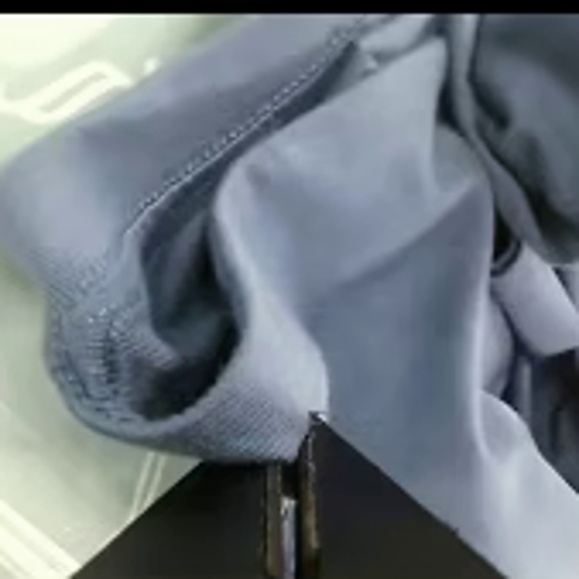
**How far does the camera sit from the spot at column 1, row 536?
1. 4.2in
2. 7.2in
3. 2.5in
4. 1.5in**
2. 7.2in

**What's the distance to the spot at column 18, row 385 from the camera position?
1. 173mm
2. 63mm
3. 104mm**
1. 173mm

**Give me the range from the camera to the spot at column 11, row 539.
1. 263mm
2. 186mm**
2. 186mm

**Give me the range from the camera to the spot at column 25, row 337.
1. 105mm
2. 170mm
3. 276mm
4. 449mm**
2. 170mm

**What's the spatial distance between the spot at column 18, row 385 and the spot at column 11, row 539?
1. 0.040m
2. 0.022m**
1. 0.040m

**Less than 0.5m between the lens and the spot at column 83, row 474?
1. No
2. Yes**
2. Yes

